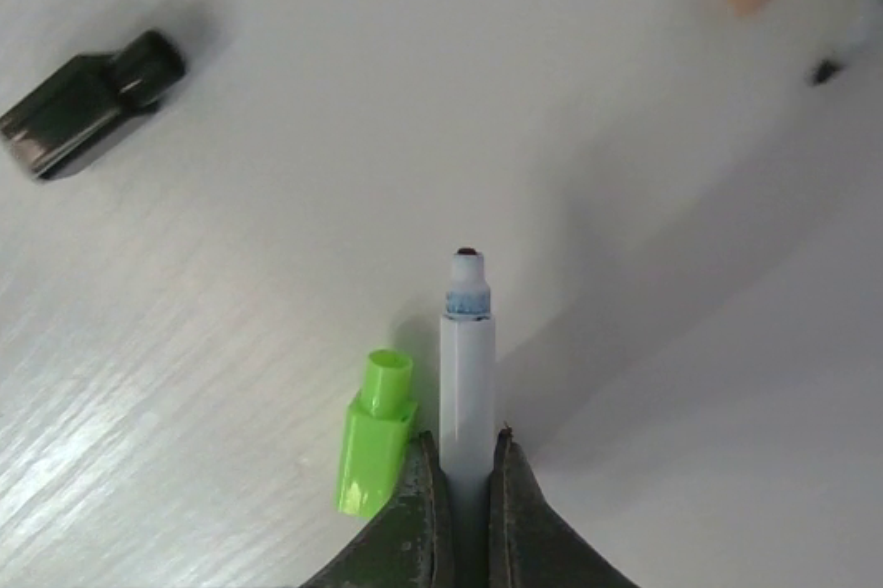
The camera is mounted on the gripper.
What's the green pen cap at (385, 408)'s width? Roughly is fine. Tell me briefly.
Close to 12 millimeters.
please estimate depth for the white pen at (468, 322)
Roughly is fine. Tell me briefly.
About 112 millimeters from the camera.
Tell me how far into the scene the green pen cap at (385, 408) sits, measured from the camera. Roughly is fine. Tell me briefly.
Looks like 138 millimeters.
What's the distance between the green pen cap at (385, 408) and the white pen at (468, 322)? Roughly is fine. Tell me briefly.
Estimated: 34 millimeters.
